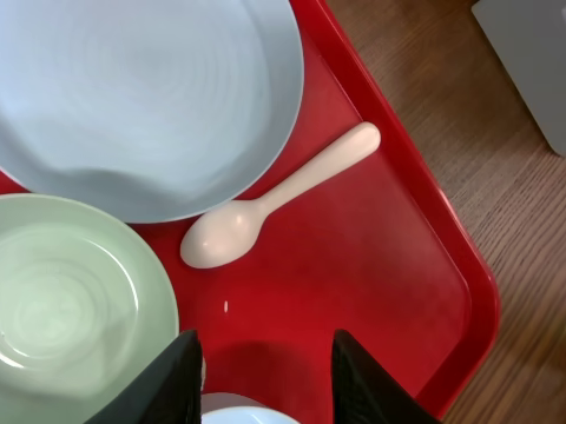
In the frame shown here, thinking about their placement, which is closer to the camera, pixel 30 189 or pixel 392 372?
pixel 30 189

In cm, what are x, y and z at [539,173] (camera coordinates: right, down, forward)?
(23.1, -3.5, 35.1)

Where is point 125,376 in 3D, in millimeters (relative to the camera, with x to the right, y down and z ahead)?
(-85, 89, 202)

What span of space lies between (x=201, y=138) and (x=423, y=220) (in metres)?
0.177

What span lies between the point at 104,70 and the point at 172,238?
0.331 ft

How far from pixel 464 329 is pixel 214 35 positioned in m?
0.282

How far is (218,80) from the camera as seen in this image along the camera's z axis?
0.764 feet

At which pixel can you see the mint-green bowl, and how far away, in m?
(22, 307), 0.188 m

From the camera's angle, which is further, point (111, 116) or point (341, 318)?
point (341, 318)

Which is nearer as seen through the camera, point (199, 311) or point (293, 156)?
point (199, 311)

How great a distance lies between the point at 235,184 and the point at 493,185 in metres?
0.231

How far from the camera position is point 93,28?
20.5 centimetres

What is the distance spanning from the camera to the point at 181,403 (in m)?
0.074

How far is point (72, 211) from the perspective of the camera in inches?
6.59

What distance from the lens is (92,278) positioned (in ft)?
0.661

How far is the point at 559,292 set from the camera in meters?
0.355

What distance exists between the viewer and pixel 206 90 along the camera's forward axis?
0.230m

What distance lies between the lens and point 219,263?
0.736ft
